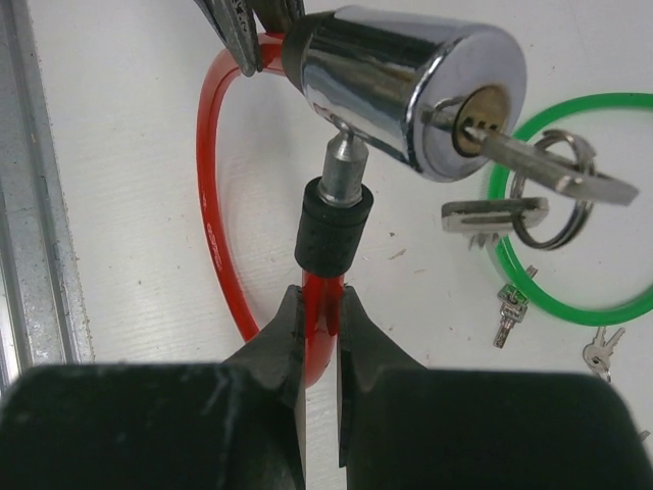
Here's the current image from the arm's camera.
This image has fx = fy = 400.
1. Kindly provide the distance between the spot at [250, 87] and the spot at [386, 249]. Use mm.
165 millimetres
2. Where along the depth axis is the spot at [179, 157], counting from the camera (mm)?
297 millimetres
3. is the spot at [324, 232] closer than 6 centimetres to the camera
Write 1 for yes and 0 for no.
0
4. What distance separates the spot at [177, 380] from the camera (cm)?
3.4 centimetres
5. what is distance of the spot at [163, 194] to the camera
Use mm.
293 millimetres
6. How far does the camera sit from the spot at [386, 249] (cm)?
30.8 centimetres
